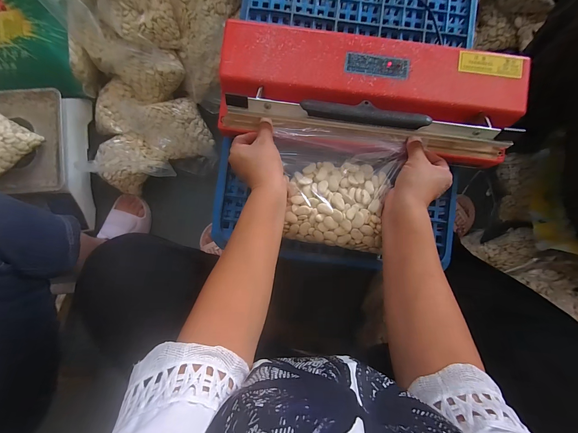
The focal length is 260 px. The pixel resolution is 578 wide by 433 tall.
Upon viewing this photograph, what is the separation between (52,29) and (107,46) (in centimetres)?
13.7

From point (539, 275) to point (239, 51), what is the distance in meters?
0.85

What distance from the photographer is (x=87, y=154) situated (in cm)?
69.3

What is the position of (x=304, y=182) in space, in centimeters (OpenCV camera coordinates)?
(2.3, -4.9, 37.5)

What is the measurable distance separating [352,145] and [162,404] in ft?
1.22

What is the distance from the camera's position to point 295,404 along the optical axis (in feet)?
0.68

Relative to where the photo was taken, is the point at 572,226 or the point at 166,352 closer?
the point at 166,352

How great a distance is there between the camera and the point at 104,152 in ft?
2.17

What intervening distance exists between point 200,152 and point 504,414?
73.3 centimetres

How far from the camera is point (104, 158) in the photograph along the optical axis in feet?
2.17

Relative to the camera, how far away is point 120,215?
0.69 metres

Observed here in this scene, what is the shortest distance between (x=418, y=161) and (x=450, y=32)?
28.4 centimetres

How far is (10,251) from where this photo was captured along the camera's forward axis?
1.233ft

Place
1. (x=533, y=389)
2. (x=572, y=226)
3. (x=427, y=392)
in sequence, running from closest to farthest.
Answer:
(x=427, y=392), (x=533, y=389), (x=572, y=226)

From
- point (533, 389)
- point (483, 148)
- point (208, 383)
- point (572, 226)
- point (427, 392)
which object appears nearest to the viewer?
point (208, 383)

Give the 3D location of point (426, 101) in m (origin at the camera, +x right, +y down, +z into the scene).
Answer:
(0.188, -0.157, 0.360)

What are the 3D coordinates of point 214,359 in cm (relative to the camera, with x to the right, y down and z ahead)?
(-7.6, 14.5, 26.7)

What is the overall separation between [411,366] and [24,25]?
3.328 ft

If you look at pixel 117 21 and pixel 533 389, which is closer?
pixel 533 389

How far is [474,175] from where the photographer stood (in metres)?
0.73

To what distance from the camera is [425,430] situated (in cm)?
20.8

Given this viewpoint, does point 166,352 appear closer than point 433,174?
Yes

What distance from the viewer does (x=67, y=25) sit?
0.62 m
